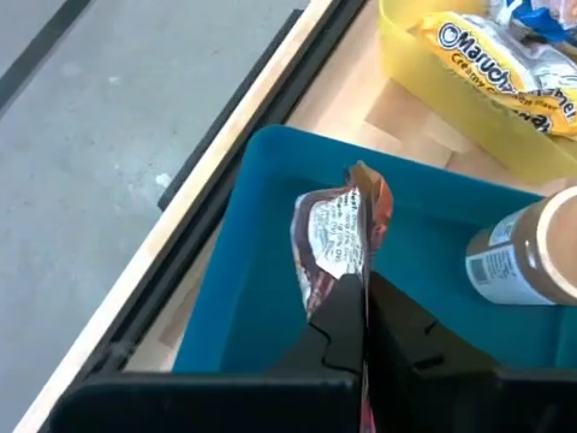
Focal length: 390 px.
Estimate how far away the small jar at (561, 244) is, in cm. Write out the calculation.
Physical span ≈ 5.5 cm
Opposite edges: (561, 191), (561, 304)
Span in pixels = 304 − 191 = 113 px
Depth = focal length × physical span / span in pixels = 390 × 5.5 / 113 = 19.0 cm
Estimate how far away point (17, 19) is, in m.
1.335
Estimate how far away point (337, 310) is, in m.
0.080
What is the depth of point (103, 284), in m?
1.137
